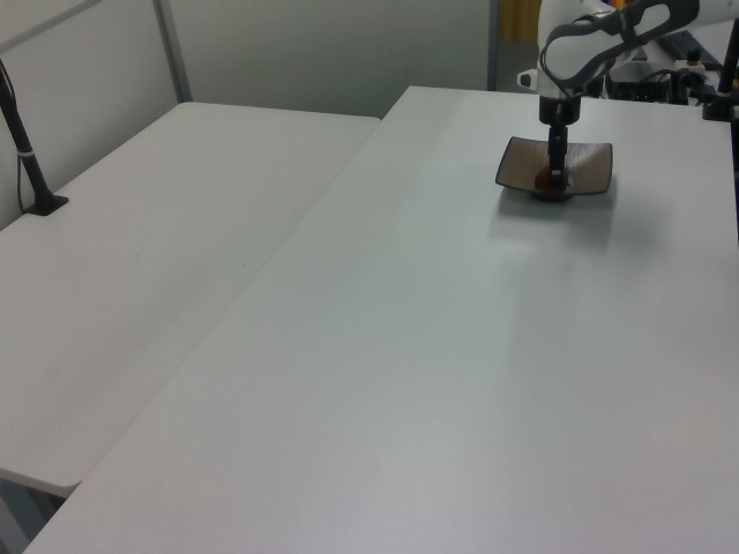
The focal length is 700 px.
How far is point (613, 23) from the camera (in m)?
1.056
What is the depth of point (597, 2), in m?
1.185
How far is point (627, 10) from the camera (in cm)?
103.8
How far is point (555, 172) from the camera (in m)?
1.344
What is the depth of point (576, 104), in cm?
129.6
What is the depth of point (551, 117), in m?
1.306
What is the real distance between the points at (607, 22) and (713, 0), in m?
0.145
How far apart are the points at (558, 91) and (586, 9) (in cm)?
14.6
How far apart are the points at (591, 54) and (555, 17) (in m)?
0.148
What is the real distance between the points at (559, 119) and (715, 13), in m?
0.351
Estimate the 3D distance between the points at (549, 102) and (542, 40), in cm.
11.3
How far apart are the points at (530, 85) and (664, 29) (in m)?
0.332
